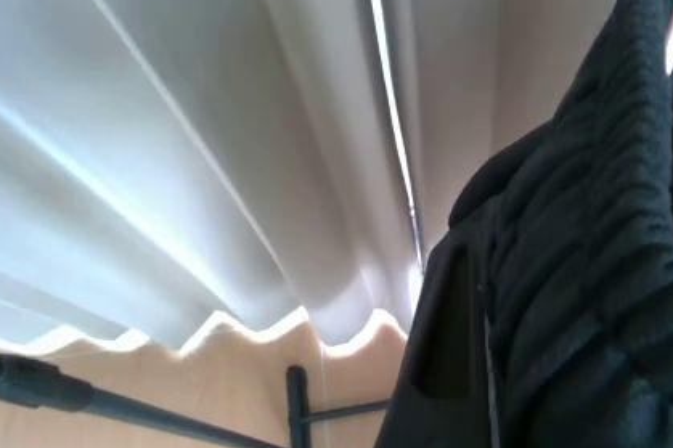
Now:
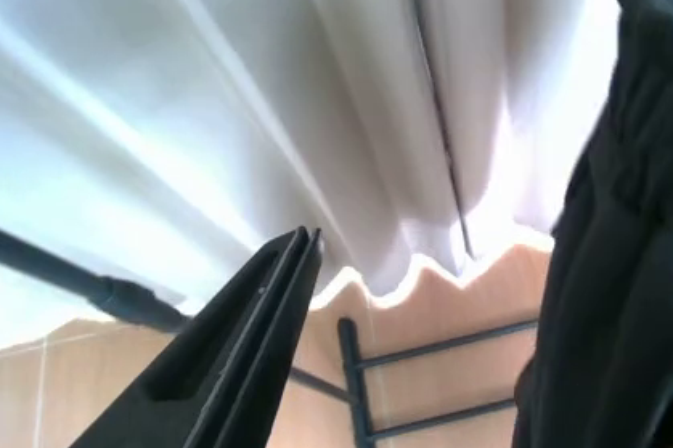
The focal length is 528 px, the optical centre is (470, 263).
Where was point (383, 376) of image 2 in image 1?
[330, 432]
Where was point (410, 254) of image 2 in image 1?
[370, 304]
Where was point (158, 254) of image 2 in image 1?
[93, 290]
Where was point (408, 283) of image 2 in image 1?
[365, 335]
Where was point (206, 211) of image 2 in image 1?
[150, 251]
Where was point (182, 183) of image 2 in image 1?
[125, 222]
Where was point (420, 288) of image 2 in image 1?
[377, 341]
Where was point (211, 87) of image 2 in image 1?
[164, 128]
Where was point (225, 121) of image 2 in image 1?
[178, 163]
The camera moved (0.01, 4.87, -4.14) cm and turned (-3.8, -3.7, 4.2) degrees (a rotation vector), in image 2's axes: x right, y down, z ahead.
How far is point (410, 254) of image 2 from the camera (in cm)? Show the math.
Same point in image 1: (370, 304)
Lens distortion: small
Without the rotation = (370, 304) rotated by (3.8, 3.7, -4.2) degrees = (407, 275)
Disparity in y = 275 − 254 = 21 px
Pixels from centre = 275 − 263 = 12 px
Depth = (focal length × move down − pixels from centre × move ahead) / disparity = (528 × 4.87 − 12 × (-4.14)) / 21 = (2571.36 − (-49.68)) / 21 = 2621.04 / 21 = 124.8 cm
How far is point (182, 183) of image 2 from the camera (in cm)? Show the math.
Same point in image 1: (125, 222)
Lens distortion: small
Without the rotation = (125, 222) rotated by (3.8, 3.7, -4.2) degrees = (167, 212)
Disparity in y = 212 − 183 = 29 px
Pixels from centre = 212 − 263 = -51 px
Depth = (focal length × move down − pixels from centre × move ahead) / disparity = (528 × 4.87 − (-51) × (-4.14)) / 29 = (2571.36 − 211.14) / 29 = 2360.22 / 29 = 81.4 cm
